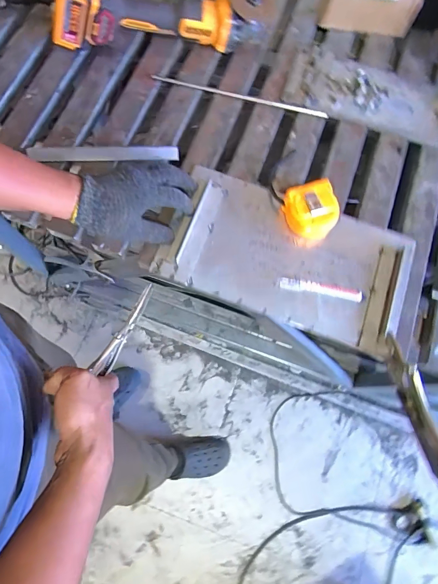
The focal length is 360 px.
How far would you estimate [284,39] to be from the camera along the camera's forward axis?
2.211 ft

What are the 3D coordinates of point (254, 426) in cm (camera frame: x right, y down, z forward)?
(12.9, 48.5, 128.7)

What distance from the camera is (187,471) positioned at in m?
1.19

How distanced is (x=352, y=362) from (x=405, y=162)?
720mm

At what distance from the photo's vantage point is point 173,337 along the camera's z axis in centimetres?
136.0

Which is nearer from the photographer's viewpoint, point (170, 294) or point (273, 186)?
point (273, 186)

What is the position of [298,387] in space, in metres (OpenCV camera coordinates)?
(0.292, 0.351, 1.313)

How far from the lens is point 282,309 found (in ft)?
1.75

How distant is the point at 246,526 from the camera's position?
3.920 ft

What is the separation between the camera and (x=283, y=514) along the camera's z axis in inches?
47.56

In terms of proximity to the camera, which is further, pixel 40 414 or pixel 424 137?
pixel 424 137

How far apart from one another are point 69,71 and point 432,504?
1601mm

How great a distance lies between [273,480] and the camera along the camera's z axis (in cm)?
123.4

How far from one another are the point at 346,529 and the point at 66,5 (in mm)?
1546

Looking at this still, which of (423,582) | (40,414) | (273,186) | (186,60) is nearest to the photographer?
(40,414)

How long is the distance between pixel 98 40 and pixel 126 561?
1.41 meters

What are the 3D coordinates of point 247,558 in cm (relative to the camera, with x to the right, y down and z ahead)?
(9.4, 87.4, 116.7)

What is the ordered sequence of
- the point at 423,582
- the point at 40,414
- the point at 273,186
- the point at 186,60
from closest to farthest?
the point at 40,414 < the point at 273,186 < the point at 186,60 < the point at 423,582

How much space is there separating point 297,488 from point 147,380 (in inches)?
25.33

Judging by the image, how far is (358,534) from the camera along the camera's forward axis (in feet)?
3.91

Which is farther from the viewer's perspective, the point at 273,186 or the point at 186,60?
the point at 186,60

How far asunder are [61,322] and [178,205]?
39.85 inches

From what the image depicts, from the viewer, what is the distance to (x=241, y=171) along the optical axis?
60.0 cm
